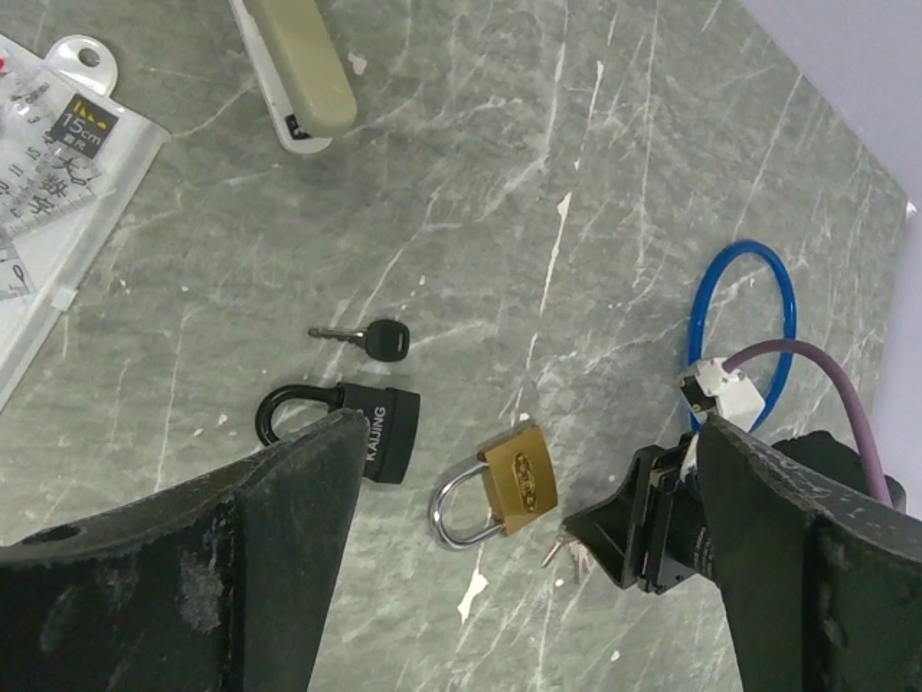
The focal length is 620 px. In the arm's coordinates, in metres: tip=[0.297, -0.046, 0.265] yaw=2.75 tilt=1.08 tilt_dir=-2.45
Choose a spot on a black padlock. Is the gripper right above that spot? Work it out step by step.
Black padlock: pixel (388, 407)
Where the gripper would land: (243, 379)
Offset right in the image ≈ 0.074 m
Offset up in the image ≈ -0.017 m
Image right, in the arm's axes = (cos(yaw), sin(yaw)) = (cos(2.75), sin(2.75)) = (-0.924, 0.382)
Image up, in the arm's axes = (-sin(yaw), cos(yaw)) = (-0.382, -0.924)
Move = offset right × image right + offset up × image up = 0.074 × (-0.924, 0.382) + (-0.017) × (-0.382, -0.924) = (-0.062, 0.044) m
New position = tip + move = (0.297, -0.046) + (-0.062, 0.044) = (0.235, -0.002) m
Length of the move = √((-0.062)² + 0.044²) = 0.076 m
Lined up (within 0.02 m)? 0.076 ≥ 0.02, so no
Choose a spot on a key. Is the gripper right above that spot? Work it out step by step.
Key: pixel (383, 338)
Where the gripper would land: (243, 379)
Offset right in the image ≈ 0.078 m
Offset up in the image ≈ 0.025 m
Image right, in the arm's axes = (cos(yaw), sin(yaw)) = (cos(2.75), sin(2.75)) = (-0.924, 0.382)
Image up, in the arm's axes = (-sin(yaw), cos(yaw)) = (-0.382, -0.924)
Move = offset right × image right + offset up × image up = 0.078 × (-0.924, 0.382) + 0.025 × (-0.382, -0.924) = (-0.082, 0.007) m
New position = tip + move = (0.297, -0.046) + (-0.082, 0.007) = (0.215, -0.039) m
Length of the move = √((-0.082)² + 0.007²) = 0.082 m
Lined up (within 0.02 m)? 0.082 ≥ 0.02, so no
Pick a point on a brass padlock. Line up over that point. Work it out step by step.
Brass padlock: pixel (516, 472)
Where the gripper would land: (243, 379)
Offset right in the image ≈ 0.178 m
Offset up in the image ≈ -0.068 m
Image right, in the arm's axes = (cos(yaw), sin(yaw)) = (cos(2.75), sin(2.75)) = (-0.924, 0.382)
Image up, in the arm's axes = (-sin(yaw), cos(yaw)) = (-0.382, -0.924)
Move = offset right × image right + offset up × image up = 0.178 × (-0.924, 0.382) + (-0.068) × (-0.382, -0.924) = (-0.138, 0.131) m
New position = tip + move = (0.297, -0.046) + (-0.138, 0.131) = (0.159, 0.085) m
Length of the move = √((-0.138)² + 0.131²) = 0.190 m
Lined up before the move (within 0.02 m)? 0.190 ≥ 0.02, so no
